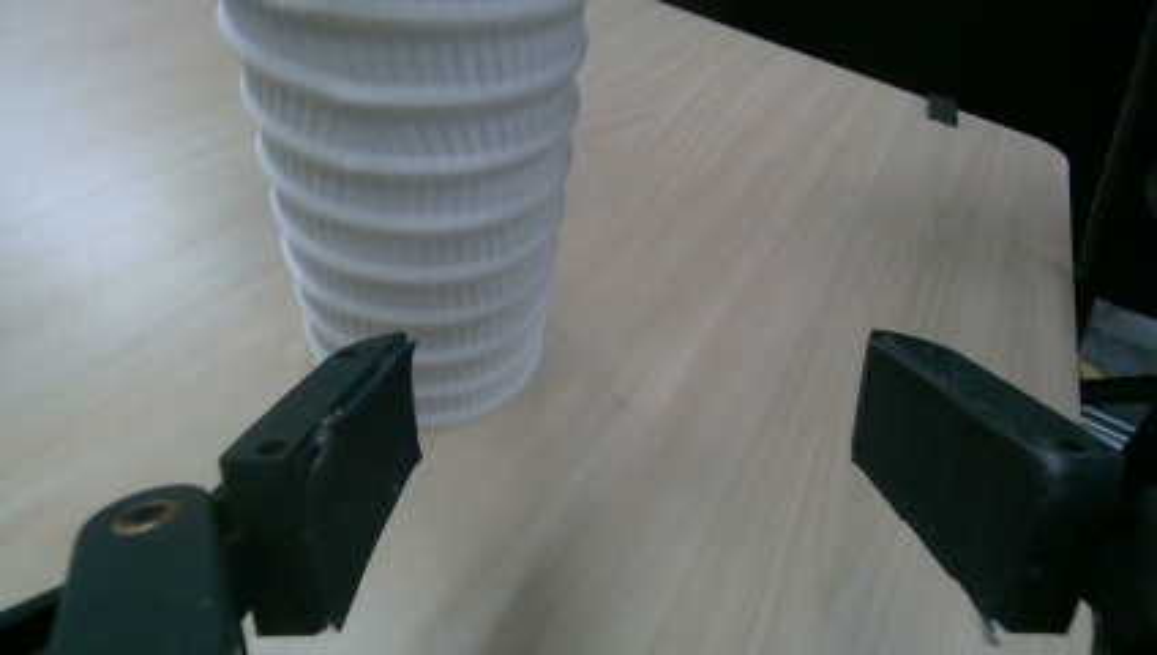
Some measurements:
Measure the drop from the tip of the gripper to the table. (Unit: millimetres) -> 77
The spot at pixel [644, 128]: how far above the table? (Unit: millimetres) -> 0
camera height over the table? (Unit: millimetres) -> 162
